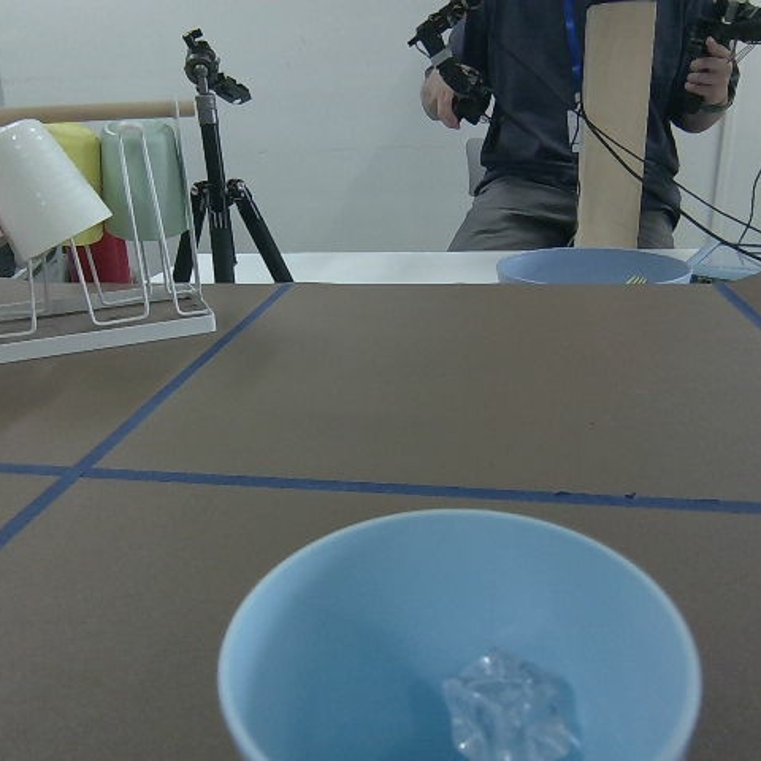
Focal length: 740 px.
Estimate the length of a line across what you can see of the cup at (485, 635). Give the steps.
True size ≈ 10.1 cm
Endpoints: (227, 635), (690, 635)
Size in the image = 690 - 227 = 463 px
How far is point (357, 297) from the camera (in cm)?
67.4
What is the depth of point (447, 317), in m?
0.598
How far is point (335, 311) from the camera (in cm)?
63.3
